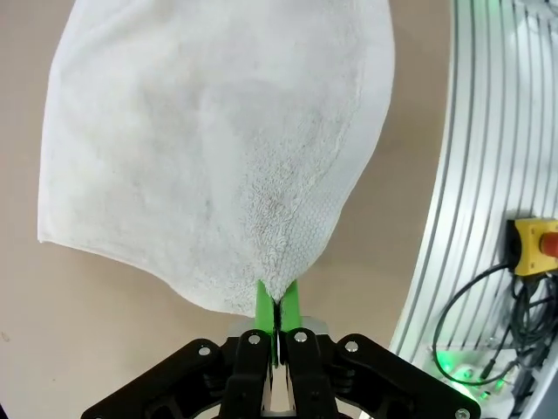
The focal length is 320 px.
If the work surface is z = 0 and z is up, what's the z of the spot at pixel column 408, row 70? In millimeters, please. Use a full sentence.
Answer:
Relative to the work surface, the height of the spot at pixel column 408, row 70 is 0 mm.
